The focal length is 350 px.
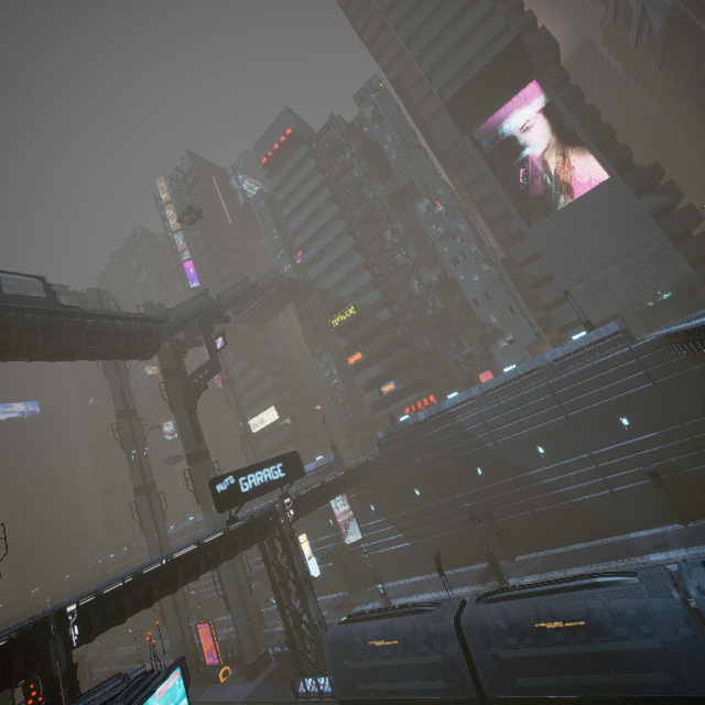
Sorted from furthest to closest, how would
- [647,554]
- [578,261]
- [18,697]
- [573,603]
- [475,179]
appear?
[18,697], [475,179], [578,261], [647,554], [573,603]

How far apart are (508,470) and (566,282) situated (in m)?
21.1

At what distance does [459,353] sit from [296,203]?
114 feet

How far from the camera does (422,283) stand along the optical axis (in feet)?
150

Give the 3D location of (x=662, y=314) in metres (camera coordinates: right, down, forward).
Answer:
(29.28, -3.59, 33.28)

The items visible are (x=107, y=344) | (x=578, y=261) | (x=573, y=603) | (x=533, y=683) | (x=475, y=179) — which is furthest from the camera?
(x=475, y=179)

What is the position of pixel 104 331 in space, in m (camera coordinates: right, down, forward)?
(-19.48, -1.68, 27.64)

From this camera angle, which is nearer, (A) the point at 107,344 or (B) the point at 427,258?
(A) the point at 107,344

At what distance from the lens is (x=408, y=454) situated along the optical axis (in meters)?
34.9

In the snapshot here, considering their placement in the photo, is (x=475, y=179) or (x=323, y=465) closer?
(x=323, y=465)

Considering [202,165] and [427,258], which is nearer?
[427,258]

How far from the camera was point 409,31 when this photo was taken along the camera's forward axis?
43938mm

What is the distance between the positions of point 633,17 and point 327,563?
287 feet

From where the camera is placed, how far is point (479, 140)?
190ft

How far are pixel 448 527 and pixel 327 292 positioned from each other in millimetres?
34617

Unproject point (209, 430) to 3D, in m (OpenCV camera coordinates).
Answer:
(-31.79, 17.31, 78.56)

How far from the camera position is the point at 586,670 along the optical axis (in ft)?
45.5

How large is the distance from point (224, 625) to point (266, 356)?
39.2 m

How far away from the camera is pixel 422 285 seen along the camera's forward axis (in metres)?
45.2

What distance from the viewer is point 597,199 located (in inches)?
1412

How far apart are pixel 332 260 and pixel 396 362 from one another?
1819 cm

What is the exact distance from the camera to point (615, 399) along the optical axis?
26047 millimetres

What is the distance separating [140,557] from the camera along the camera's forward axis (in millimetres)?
62094
